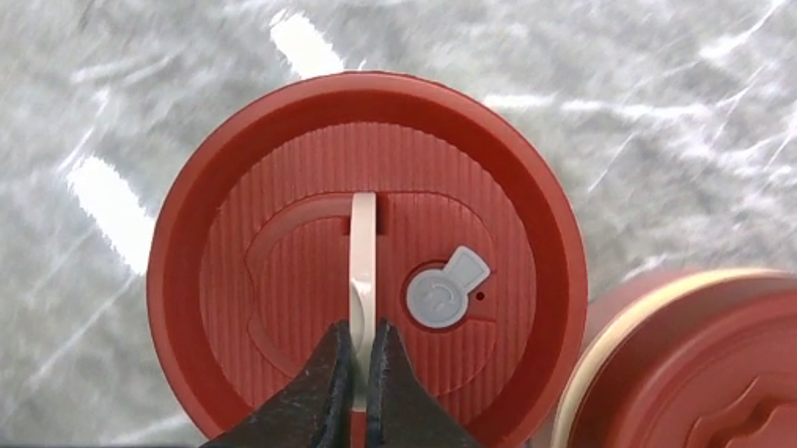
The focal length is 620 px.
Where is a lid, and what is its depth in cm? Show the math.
Location: (250, 252)
Edge pixels: (152, 246), (584, 267)
Size in the image = sqrt((584 - 152)**2 + (267 - 246)**2) = 433 px
Physical size ~ 11.1 cm
Depth = focal length * physical size / size in the image = 620 * 11.1 / 433 = 15.9 cm
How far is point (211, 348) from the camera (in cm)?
16.9
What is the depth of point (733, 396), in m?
0.162
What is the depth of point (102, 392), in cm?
22.8
